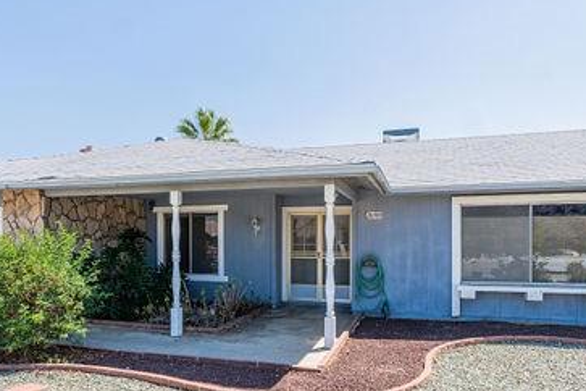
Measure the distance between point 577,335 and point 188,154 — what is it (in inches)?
292

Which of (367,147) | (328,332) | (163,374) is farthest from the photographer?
(367,147)

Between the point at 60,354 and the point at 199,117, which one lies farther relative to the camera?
the point at 199,117

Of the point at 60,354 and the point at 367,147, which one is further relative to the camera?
the point at 367,147

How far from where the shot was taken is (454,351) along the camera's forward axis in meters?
7.27

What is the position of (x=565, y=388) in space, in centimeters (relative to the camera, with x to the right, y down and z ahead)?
(299, 213, 555)

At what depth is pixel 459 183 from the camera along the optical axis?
9.36m

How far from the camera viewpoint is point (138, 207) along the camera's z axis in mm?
12000

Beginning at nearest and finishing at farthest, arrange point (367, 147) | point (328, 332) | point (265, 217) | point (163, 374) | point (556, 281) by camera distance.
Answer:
point (163, 374) < point (328, 332) < point (556, 281) < point (265, 217) < point (367, 147)

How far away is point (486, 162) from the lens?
10606 mm

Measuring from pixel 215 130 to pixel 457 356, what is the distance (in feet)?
61.6

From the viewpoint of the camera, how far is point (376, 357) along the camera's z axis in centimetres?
676

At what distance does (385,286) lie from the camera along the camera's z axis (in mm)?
10052

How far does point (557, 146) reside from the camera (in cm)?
1147

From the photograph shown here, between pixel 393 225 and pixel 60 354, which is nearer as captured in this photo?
pixel 60 354

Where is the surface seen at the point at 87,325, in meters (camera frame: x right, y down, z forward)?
(-3.78, 2.40, 9.07)

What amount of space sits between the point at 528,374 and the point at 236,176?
14.9 feet

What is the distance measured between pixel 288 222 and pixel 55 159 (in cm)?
557

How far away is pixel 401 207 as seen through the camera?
10.1 meters

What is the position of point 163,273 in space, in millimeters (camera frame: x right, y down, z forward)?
(-2668, 1628, 10341)

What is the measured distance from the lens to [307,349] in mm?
7092

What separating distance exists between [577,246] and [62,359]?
8584mm

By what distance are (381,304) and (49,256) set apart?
6160 mm
